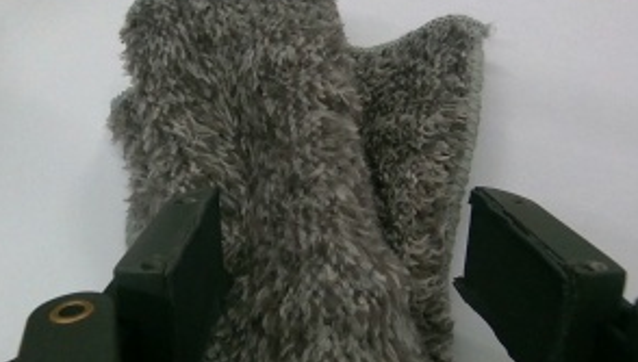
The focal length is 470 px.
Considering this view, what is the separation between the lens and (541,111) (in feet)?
0.508

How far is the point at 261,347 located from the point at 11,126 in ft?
0.463

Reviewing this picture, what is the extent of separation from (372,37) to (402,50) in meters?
0.022

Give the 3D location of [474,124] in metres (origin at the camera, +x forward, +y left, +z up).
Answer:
(0.133, -0.043, 0.016)

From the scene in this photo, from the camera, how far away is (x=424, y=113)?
0.442 ft

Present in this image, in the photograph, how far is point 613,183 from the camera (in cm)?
14.1

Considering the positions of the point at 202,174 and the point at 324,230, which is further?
the point at 202,174

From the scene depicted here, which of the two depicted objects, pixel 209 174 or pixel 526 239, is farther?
pixel 209 174

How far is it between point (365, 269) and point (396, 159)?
1.96 inches

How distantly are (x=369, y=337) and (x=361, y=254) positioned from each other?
0.58 inches

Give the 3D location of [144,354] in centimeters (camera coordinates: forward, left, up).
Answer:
(6.9, 2.6, -2.6)

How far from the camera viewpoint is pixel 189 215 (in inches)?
3.27

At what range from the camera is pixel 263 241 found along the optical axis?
0.087 metres

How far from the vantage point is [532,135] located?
151 mm

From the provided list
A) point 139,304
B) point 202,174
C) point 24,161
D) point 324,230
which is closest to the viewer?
point 139,304

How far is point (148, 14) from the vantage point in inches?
5.14

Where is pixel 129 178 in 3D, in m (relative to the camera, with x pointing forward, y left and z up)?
(0.143, 0.058, 0.001)

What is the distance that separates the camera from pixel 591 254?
0.070 meters

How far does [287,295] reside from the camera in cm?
8.7

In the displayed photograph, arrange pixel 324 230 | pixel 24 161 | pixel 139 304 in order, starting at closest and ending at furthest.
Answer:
pixel 139 304 < pixel 324 230 < pixel 24 161

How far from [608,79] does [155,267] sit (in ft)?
0.515

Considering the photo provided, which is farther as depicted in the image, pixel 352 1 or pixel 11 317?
pixel 352 1

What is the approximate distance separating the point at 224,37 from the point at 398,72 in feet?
0.182
